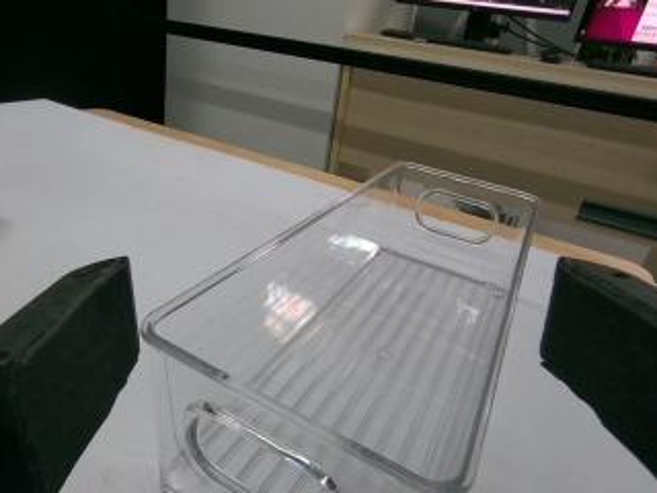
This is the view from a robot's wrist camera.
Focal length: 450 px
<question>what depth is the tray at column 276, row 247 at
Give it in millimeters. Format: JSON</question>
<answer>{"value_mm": 193}</answer>
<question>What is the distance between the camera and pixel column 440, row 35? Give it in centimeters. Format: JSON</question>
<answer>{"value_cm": 201.6}</answer>
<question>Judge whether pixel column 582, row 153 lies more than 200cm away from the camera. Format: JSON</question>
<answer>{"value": false}</answer>
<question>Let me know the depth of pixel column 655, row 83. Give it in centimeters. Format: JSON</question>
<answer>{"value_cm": 114.2}</answer>
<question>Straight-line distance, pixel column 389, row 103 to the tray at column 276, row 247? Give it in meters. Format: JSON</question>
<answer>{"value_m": 1.374}</answer>
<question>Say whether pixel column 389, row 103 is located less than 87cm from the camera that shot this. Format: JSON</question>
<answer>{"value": false}</answer>
